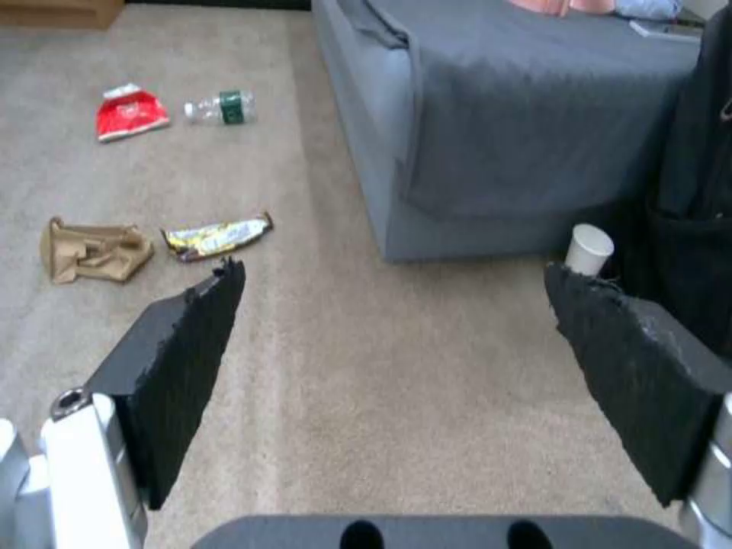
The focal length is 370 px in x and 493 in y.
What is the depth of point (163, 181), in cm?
83.2
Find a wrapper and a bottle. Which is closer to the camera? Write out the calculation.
Wrapper: pixel (216, 236), depth ≈ 71.6 cm
Bottle: pixel (222, 107), depth ≈ 99.3 cm
Depths: 71.6 < 99.3
Closer: wrapper
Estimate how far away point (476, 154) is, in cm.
55.5
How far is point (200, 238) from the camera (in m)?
0.708
